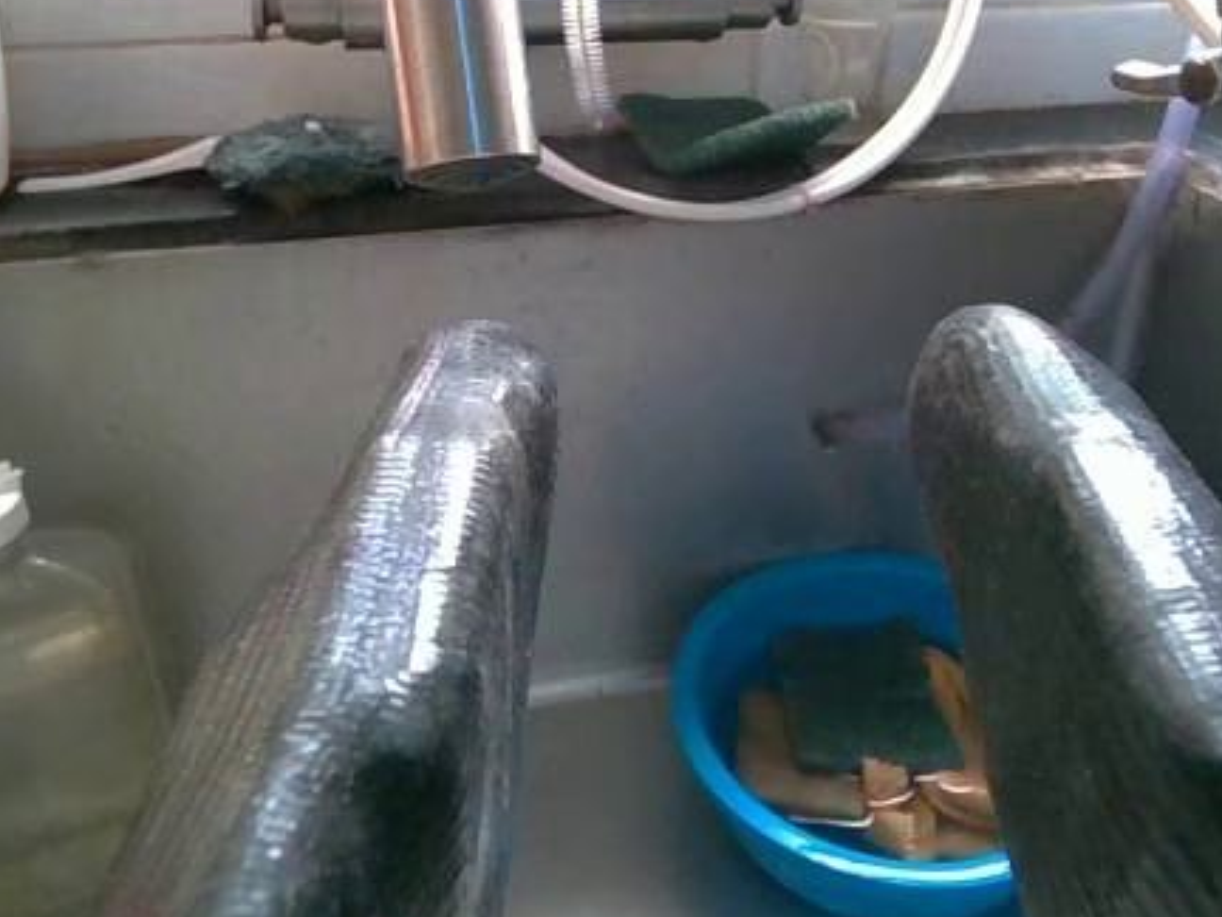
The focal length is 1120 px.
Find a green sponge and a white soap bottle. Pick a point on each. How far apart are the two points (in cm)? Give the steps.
Green sponge: pixel (725, 131), depth ≈ 38.6 cm
White soap bottle: pixel (15, 683), depth ≈ 34.4 cm
Difference in the image plane ≈ 28.4 cm
Depth difference = 38.6 − 34.4 = 4.2 cm
Straight-line distance = √(difference in the image plane² + depth difference²) = √(28.4² + 4.2²) = 28.7 cm
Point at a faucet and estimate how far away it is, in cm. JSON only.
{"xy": [456, 7], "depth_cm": 18.3}
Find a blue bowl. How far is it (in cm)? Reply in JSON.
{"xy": [838, 587], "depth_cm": 46.8}
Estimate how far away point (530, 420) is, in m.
0.086
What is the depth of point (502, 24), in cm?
18.5
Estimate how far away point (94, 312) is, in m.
0.369
